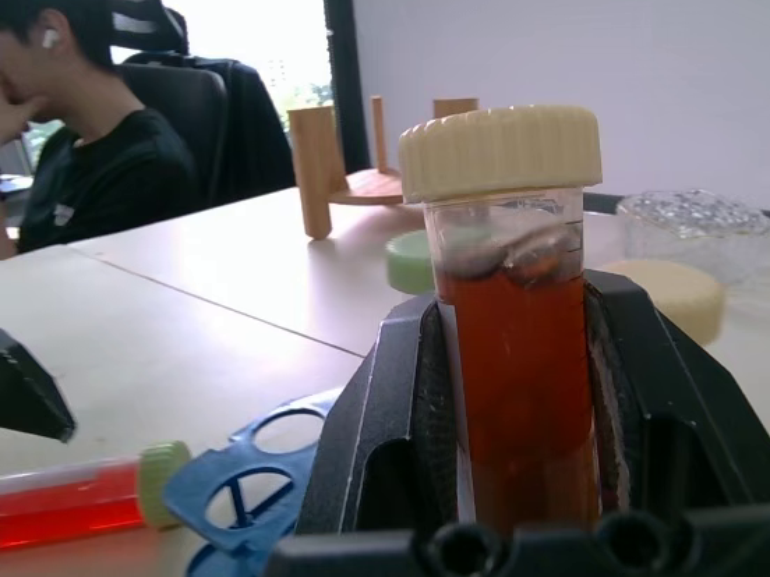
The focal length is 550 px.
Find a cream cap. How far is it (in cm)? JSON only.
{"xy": [516, 147], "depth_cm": 7.6}
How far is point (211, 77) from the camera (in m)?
1.051
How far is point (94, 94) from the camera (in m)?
0.924
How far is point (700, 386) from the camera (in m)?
0.067
